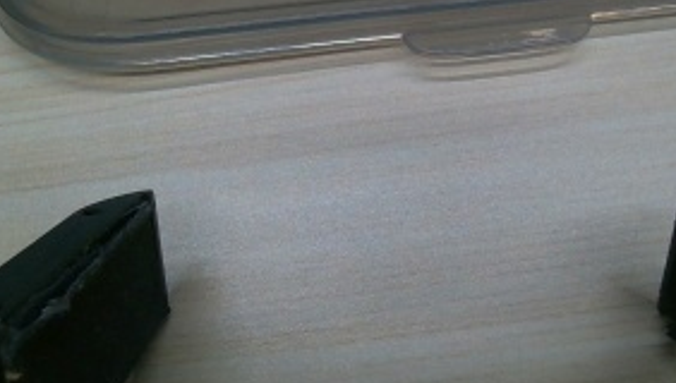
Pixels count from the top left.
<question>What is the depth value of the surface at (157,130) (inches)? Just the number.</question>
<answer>4.6</answer>
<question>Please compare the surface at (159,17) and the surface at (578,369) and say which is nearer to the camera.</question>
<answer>surface at (578,369)</answer>
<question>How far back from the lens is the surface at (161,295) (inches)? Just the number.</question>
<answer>3.8</answer>
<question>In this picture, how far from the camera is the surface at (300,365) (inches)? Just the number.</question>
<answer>3.7</answer>
